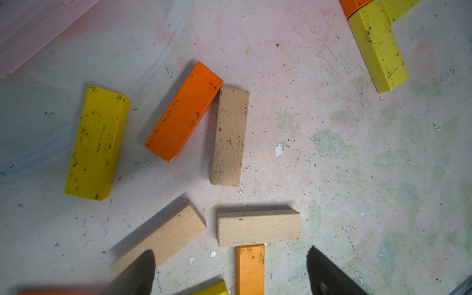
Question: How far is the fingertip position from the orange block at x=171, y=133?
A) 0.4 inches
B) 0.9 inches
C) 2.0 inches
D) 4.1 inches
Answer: D) 4.1 inches

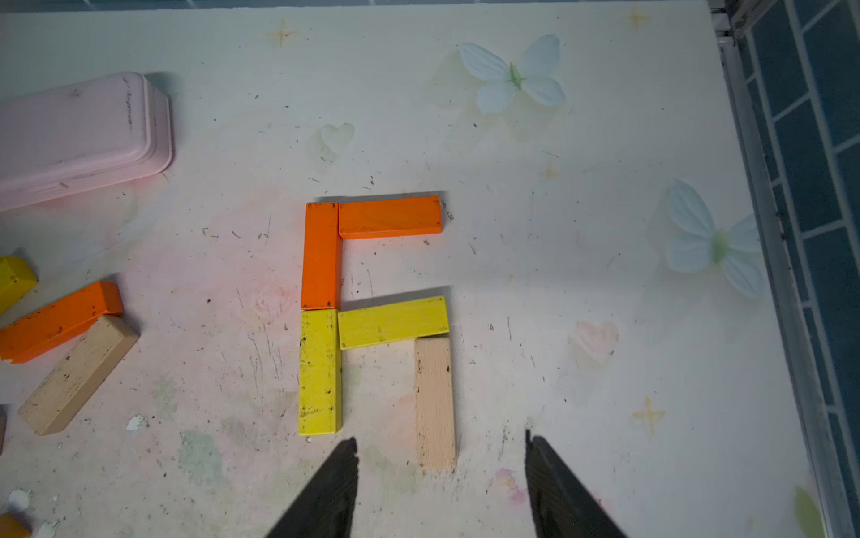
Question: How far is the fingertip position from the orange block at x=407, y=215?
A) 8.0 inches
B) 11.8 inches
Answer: A) 8.0 inches

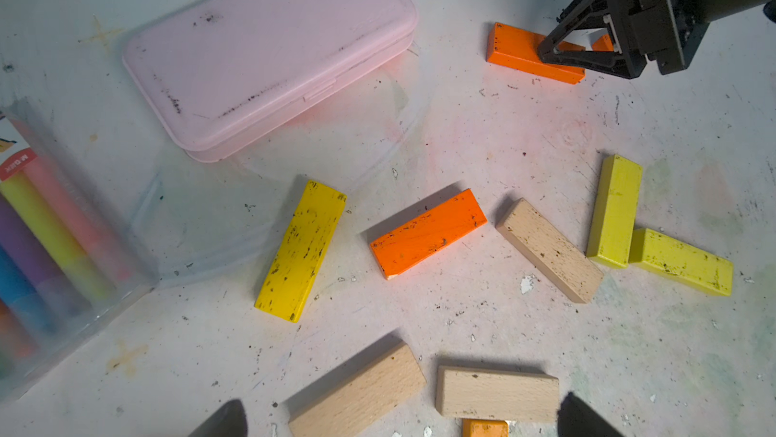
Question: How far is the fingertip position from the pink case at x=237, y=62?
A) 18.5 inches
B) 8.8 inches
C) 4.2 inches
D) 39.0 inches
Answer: B) 8.8 inches

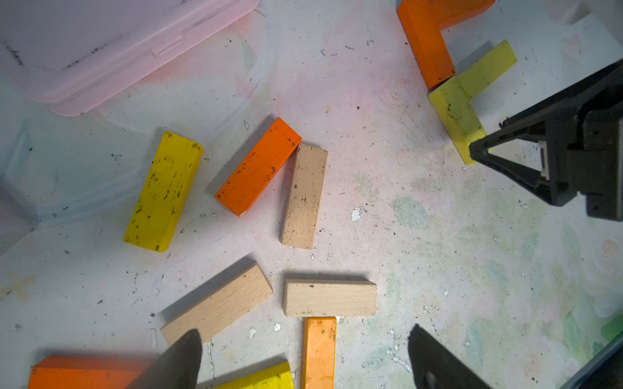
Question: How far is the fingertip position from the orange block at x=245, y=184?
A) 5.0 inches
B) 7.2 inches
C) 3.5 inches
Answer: A) 5.0 inches

